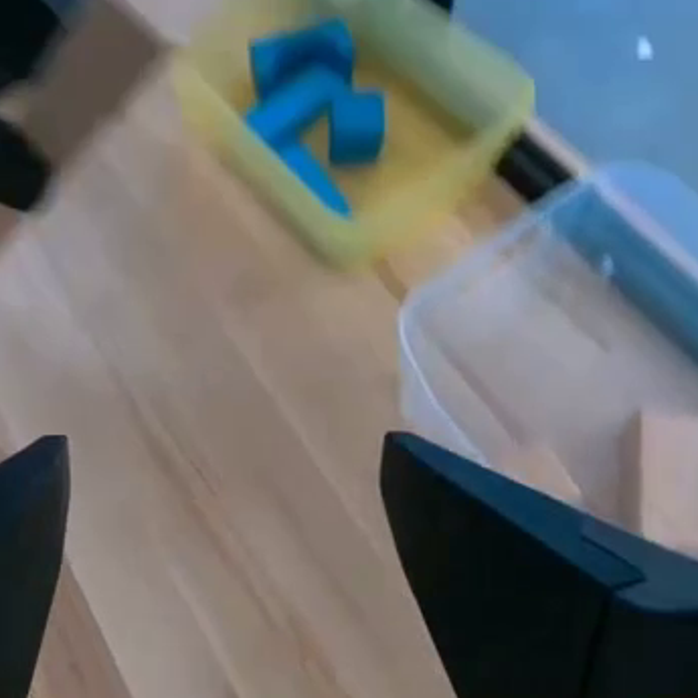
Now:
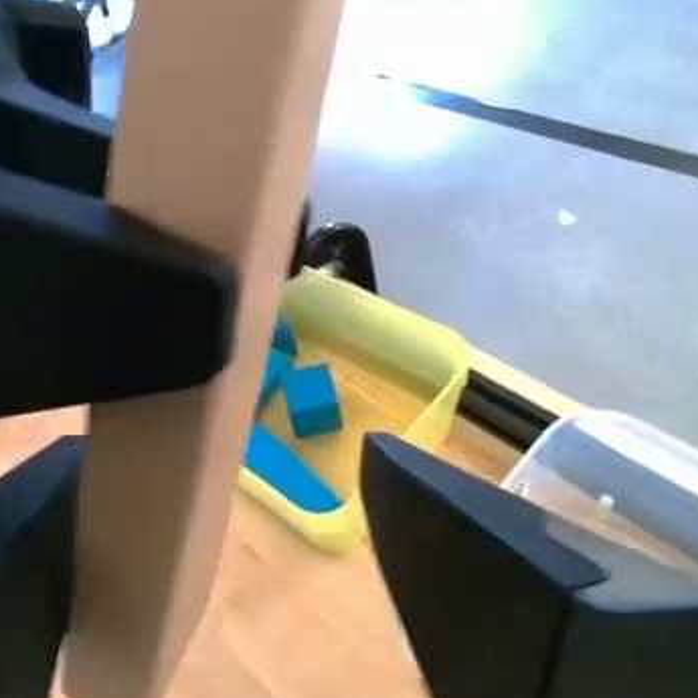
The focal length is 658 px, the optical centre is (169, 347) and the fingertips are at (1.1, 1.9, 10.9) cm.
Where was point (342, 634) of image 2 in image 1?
[335, 341]
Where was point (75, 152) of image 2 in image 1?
out of view
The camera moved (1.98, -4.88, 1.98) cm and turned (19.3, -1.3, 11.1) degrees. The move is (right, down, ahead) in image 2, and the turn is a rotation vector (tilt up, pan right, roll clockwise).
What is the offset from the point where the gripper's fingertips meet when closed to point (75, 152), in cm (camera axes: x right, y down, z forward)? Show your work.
In image 1: out of view, so can't triangulate
Depth ≈ 9.8 cm
Right of the camera = (x − centre x) × depth ÷ focal length = (75 − 169) × 9.8 ÷ 658 = -1.4 cm
Down from the camera = (y − centre y) × depth ÷ focal length = (152 − 347) × 9.8 ÷ 658 = -2.9 cm
From the fingertips = (right, down, depth) − fingertips = (-1.4, -2.9, 9.8) − (1.1, 1.9, 10.9) = (-2.5, -4.8, -1.1) cm
Is that point where the fingertips would close? no
